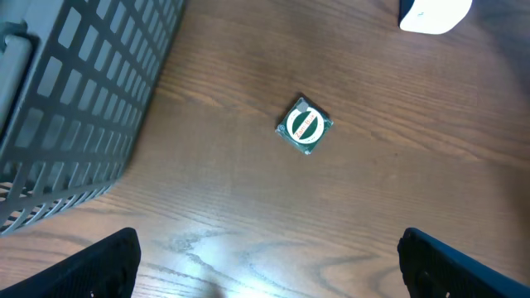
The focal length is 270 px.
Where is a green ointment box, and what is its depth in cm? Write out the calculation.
Location: (304, 127)
Endpoints: (291, 143), (318, 108)
Size in pixels = √((318 − 291)² + (143 − 108)²) = 44 px
Real size ≈ 6.7 cm
Depth = focal length × real size / size in pixels = 270 × 6.7 / 44 = 41.1 cm
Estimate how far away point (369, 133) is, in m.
0.438
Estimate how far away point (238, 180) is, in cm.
41.6
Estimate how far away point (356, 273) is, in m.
0.418
